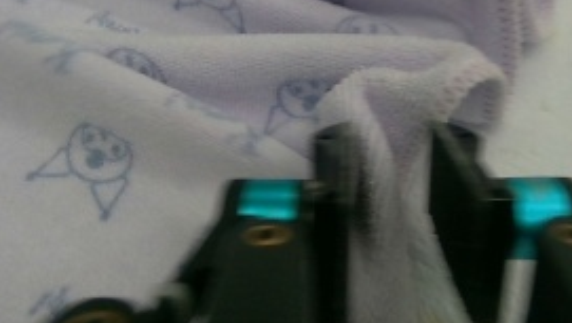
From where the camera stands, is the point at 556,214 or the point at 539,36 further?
the point at 539,36

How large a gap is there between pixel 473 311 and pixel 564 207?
0.023 metres

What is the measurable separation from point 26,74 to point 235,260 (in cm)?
10.2

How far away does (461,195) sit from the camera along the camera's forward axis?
0.244ft

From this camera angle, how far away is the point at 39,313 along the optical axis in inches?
3.81

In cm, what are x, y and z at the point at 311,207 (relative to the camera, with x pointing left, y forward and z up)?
(-0.4, 7.6, -0.8)

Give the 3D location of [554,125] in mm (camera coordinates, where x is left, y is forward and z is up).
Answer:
(-77, 124, 10)

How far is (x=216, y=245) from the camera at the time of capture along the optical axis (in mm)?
73

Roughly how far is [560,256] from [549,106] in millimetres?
84

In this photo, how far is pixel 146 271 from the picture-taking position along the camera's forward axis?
0.099 metres

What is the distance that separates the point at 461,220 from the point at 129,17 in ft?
0.445

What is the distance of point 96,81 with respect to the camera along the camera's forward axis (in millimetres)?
127

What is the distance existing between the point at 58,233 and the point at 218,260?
5.5 cm

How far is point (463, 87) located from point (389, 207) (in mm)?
35

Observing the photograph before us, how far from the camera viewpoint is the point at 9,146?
12.7 centimetres

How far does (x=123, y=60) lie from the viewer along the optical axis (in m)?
0.138

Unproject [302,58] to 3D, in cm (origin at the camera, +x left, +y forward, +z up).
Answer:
(-0.5, 12.5, 2.8)

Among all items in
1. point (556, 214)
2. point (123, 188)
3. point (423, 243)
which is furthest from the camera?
point (123, 188)

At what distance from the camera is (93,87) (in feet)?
0.415

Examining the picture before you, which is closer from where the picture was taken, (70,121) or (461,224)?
(461,224)

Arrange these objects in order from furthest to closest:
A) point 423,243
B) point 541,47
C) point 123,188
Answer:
point 541,47 → point 123,188 → point 423,243

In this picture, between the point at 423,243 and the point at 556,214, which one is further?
the point at 423,243

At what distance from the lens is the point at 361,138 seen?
96 mm
